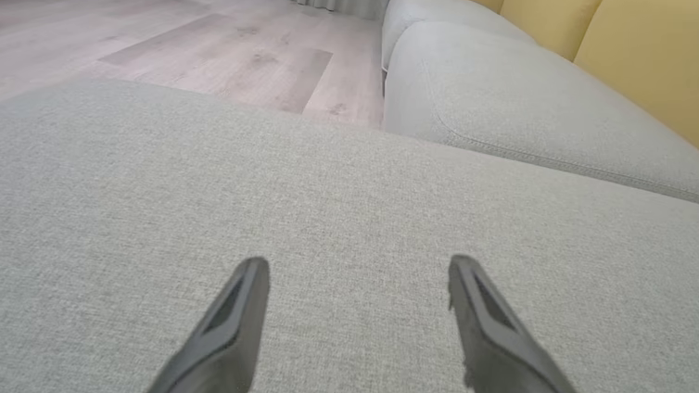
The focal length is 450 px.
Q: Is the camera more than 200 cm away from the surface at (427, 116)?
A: No.
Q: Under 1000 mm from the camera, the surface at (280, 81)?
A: No.
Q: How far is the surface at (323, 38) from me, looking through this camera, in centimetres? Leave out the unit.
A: 257.5
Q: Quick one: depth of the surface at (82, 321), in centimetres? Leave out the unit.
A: 19.8
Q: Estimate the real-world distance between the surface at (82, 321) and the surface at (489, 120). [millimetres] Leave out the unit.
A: 615
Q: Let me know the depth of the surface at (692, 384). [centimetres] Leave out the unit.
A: 22.8
